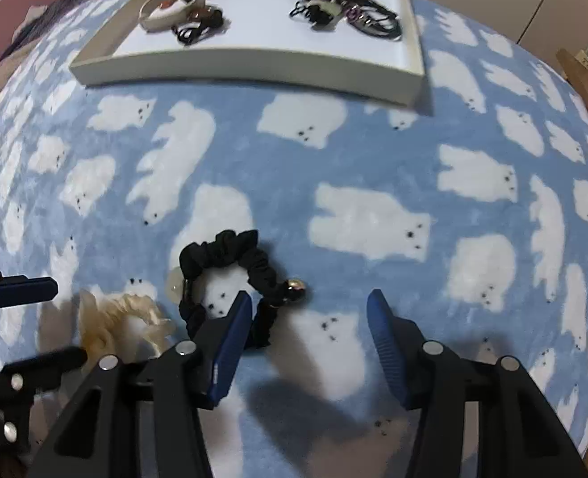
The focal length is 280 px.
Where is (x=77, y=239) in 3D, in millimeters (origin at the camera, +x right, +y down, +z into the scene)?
(-162, 3, 158)

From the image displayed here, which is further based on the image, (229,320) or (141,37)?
(141,37)

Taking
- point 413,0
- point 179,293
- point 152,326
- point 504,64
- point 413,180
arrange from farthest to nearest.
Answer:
point 413,0, point 504,64, point 413,180, point 179,293, point 152,326

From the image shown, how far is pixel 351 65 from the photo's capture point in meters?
0.16

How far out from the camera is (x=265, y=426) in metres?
0.13

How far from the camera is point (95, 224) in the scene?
16.1 centimetres

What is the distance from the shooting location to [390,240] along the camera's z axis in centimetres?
15.7

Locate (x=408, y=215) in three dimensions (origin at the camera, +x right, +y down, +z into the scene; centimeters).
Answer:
(7.1, -1.4, 16.1)

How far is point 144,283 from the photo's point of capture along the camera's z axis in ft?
0.50

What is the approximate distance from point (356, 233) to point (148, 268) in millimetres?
129

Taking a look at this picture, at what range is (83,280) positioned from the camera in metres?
0.15

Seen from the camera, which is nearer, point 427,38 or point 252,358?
point 252,358

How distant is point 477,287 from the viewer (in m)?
0.15

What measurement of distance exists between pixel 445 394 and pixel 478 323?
11.7cm

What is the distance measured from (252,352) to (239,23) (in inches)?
11.24

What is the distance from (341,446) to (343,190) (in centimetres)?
15.6

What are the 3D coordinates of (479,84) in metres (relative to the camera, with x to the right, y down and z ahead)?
(0.176, -0.146, 0.187)

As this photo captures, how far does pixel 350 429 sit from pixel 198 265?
127mm

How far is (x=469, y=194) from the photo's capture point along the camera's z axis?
16.2 centimetres

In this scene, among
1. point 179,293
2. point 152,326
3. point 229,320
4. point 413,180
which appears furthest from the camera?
point 413,180

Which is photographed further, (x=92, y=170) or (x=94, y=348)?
(x=92, y=170)

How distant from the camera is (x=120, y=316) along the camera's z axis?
14.0cm

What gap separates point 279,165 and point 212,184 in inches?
1.73
